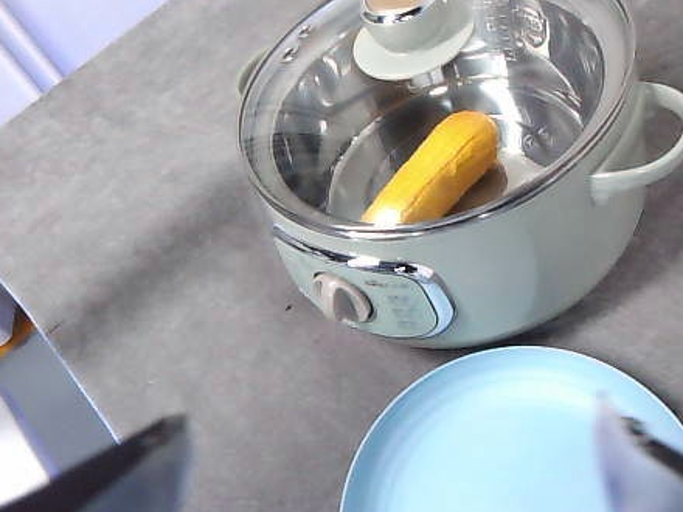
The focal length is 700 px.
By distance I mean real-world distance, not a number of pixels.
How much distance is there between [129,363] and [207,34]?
41.8cm

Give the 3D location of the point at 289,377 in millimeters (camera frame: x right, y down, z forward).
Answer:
(-37, 86, 495)

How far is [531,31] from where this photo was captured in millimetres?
462

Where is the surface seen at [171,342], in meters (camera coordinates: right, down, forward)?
(-0.131, 0.067, 0.553)

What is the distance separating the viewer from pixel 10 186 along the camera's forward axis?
2.470 ft

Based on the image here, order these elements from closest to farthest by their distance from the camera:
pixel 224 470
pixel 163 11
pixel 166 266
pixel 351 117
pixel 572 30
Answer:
pixel 572 30 → pixel 224 470 → pixel 351 117 → pixel 166 266 → pixel 163 11

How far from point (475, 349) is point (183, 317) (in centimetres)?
24.0

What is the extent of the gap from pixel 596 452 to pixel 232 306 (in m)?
0.296

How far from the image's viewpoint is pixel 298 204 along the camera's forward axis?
40.3cm

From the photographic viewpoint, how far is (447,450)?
414mm

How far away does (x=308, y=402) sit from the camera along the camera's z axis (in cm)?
47.7

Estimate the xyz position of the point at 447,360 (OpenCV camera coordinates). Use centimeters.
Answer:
(7.1, 7.0, 45.9)

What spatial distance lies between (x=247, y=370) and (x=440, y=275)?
7.72 inches

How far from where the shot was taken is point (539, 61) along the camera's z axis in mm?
468

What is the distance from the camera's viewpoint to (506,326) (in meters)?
0.413

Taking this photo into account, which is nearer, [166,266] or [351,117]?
[351,117]

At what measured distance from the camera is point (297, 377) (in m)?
0.492

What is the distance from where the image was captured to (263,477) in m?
0.454

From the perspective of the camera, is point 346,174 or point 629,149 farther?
point 346,174

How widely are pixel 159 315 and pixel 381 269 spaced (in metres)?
0.262

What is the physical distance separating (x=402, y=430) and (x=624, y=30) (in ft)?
0.861

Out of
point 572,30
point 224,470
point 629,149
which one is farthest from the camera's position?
point 224,470

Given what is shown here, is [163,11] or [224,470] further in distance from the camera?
[163,11]
